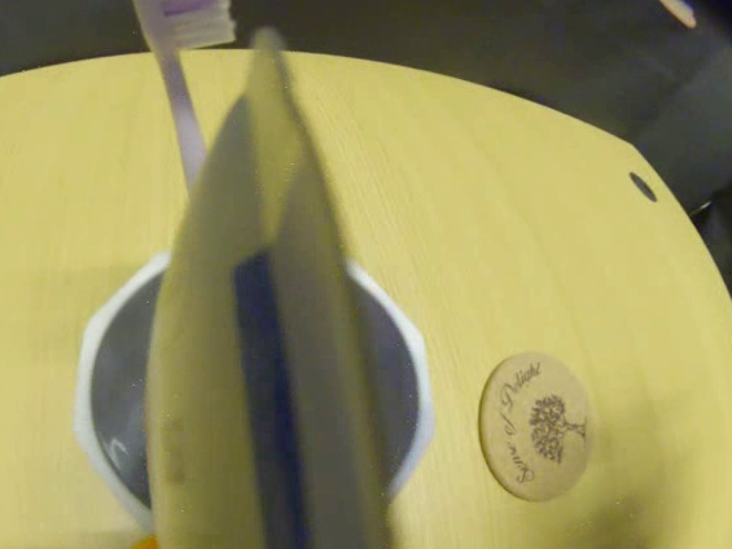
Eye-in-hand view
(1) Need depth of the surface at <411, 531> from the camera. [mm]
Solution: Roughly 182 mm
(2) Compute the depth of the surface at <69, 313> in camera coordinates. [mm]
Solution: Roughly 177 mm
(3) What distance separates the coaster located at <535, 426> from the camera (mm)?
Solution: Roughly 239 mm
(4) Pick the farther one: the surface at <561, 474> or the surface at <90, 299>.
Solution: The surface at <561, 474>
(5) Give the range difference of the surface at <460, 285> relative to the surface at <478, 433>. [mm]
Solution: Roughly 51 mm
(6) Please estimate how far the surface at <478, 433> lies from the coaster located at <535, 426>. [mm]
Solution: Roughly 46 mm
(7) What's the range from the camera to the surface at <461, 358> (mm)?
Solution: Roughly 247 mm
